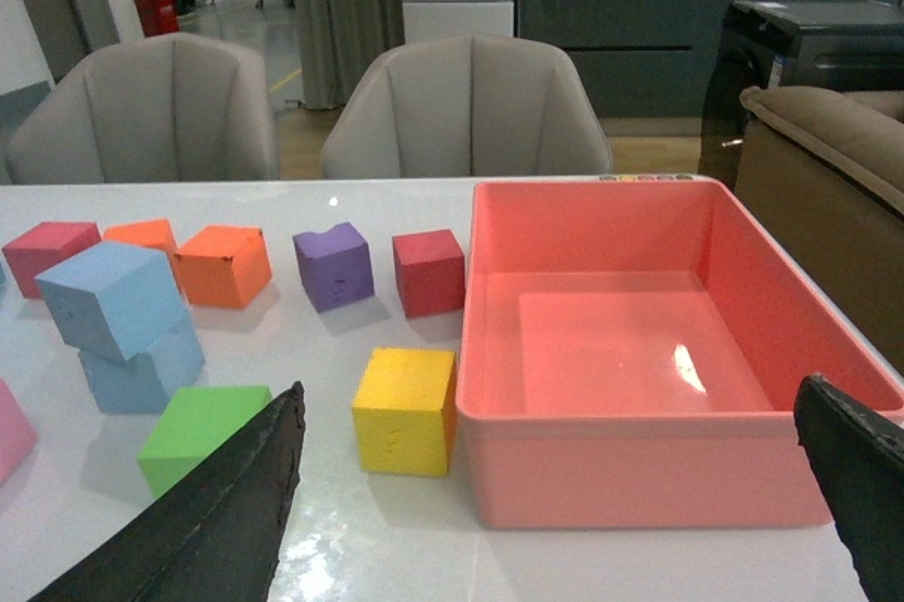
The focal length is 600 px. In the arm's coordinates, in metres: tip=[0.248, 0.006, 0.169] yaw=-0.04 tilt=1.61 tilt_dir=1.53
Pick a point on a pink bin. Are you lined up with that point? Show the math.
Pink bin: pixel (656, 458)
Going straight down, the gripper lands: below the image
Error right in the image ~ 0.085 m
Error up in the image ~ 0.167 m
Image right, in the arm's axes = (cos(yaw), sin(yaw)) = (cos(-0.04), sin(-0.04)) = (0.999, -0.040)
Image up, in the arm's axes = (-sin(yaw), cos(yaw)) = (0.040, 0.999)
Move = error right * image right + error up * image up = 0.085 * (0.999, -0.040) + 0.167 * (0.040, 0.999) = (0.092, 0.163) m
Goal = tip + move = (0.248, 0.006) + (0.092, 0.163) = (0.340, 0.169) m
Length of the move = sqrt(0.092**2 + 0.163**2) = 0.187 m
Lined up (within 0.02 m)? 0.187 >= 0.02, so no
